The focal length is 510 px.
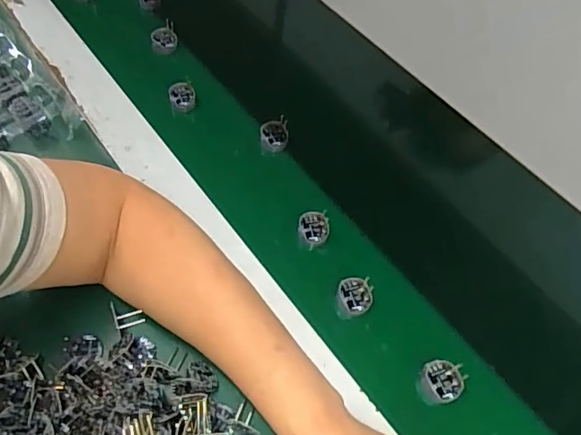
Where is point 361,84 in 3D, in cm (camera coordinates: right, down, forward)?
(13.9, -26.3, 103.2)

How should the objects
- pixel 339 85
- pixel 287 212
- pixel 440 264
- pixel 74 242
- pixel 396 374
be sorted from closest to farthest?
pixel 74 242
pixel 396 374
pixel 287 212
pixel 440 264
pixel 339 85

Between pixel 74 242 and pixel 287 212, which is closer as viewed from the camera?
pixel 74 242

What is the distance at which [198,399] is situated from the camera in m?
0.341

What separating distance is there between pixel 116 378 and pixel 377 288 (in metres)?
0.221

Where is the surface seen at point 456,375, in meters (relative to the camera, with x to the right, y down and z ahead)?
(0.121, 0.115, 0.386)

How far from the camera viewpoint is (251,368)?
0.322 meters

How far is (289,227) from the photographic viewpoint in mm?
463

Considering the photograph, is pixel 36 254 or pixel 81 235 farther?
pixel 81 235

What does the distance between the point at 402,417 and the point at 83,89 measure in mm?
424

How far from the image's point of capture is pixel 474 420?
0.391 metres

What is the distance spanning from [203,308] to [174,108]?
0.846ft

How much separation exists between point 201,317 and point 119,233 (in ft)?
0.273

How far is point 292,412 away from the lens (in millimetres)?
313

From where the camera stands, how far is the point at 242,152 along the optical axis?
493 millimetres

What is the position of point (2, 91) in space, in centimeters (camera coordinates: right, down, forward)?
(-27.1, -11.8, 46.5)

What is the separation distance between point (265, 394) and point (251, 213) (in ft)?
0.633

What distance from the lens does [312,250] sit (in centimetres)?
45.8

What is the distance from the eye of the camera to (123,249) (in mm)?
351

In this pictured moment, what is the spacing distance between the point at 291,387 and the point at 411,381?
141mm

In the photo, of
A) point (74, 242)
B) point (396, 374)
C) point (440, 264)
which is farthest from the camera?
point (440, 264)

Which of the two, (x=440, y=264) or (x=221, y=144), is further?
(x=440, y=264)

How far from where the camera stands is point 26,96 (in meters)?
0.462
